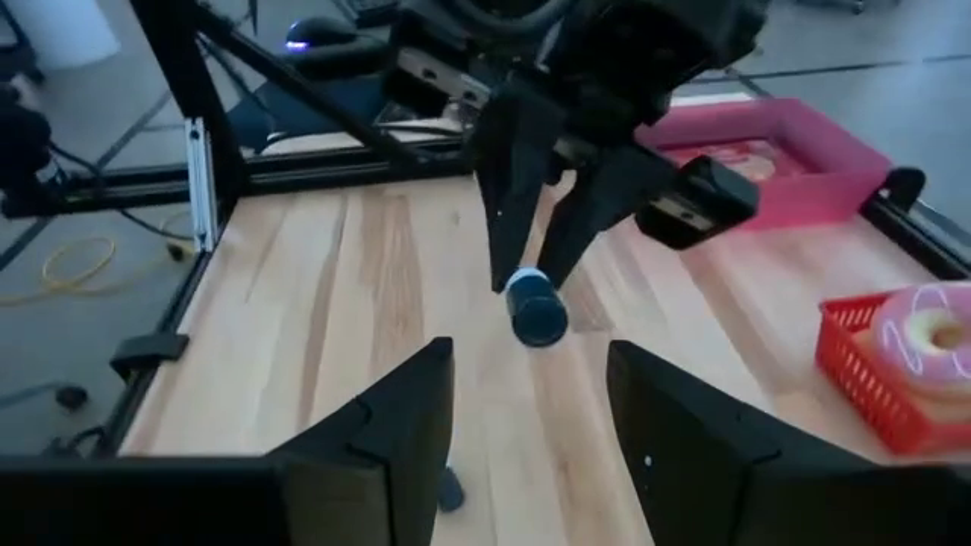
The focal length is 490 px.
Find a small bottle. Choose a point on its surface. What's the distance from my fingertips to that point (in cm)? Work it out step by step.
Where the fingertips would meet: pixel (533, 360), depth ~ 10.9 cm
Small bottle: pixel (537, 311), depth ~ 15.8 cm
Forward = object depth - fingertip depth = 15.8 - 10.9 = 4.9 cm
Right of the fingertips ~ 0.6 cm
Down from the fingertips ~ -0.7 cm
Total distance = sqrt(forward**2 + right**2 + down**2) = sqrt(4.9**2 + 0.6**2 + (-0.7)**2) = 5.0 cm
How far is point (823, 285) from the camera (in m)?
0.469
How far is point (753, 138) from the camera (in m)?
0.656
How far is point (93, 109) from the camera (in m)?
3.154
